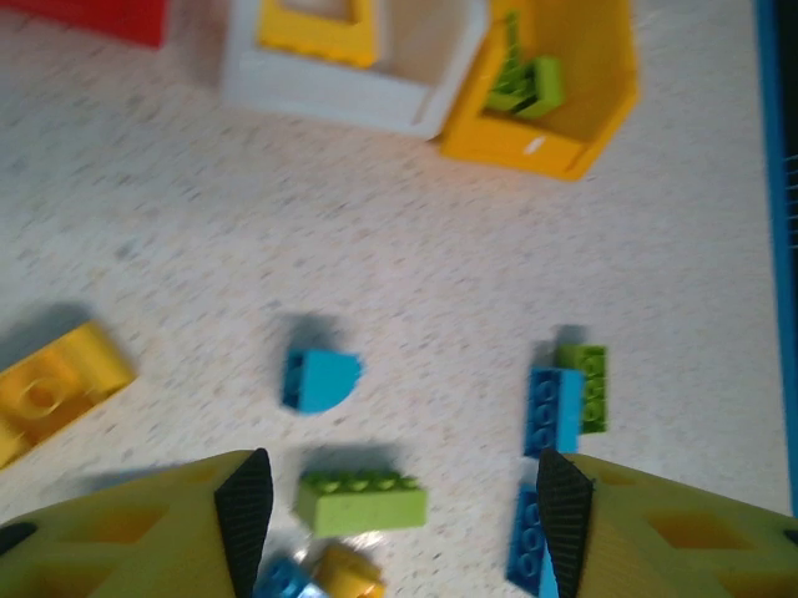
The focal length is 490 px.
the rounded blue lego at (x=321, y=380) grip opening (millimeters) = 40
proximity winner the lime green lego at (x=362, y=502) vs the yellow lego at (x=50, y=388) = yellow lego
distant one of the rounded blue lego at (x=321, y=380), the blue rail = blue rail
